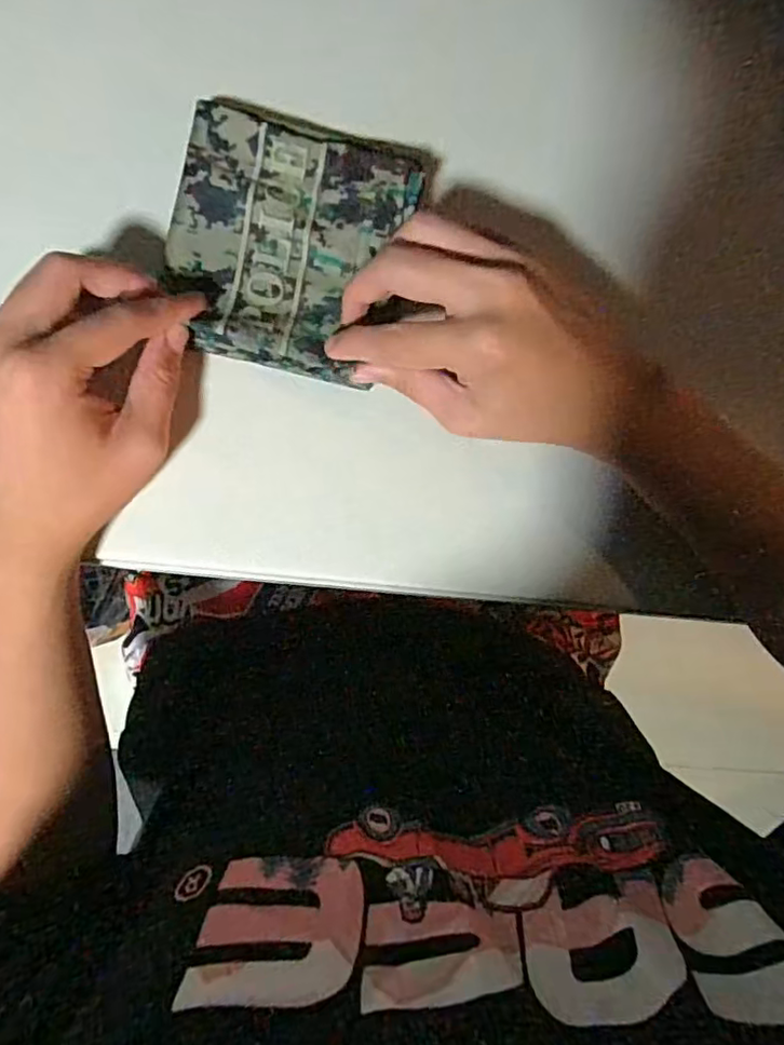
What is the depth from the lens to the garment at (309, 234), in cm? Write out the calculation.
Edges: (315, 122), (250, 363)
True size parallel to the image plane ≈ 12.6 cm
Size in pixels = √((315 − 250)² + (363 − 122)²) = 250 px
Focal length ≈ 620 px
Distance from the camera = focal length × true size ÷ size in pixels = 620 × 12.6 ÷ 250 = 31.2 cm
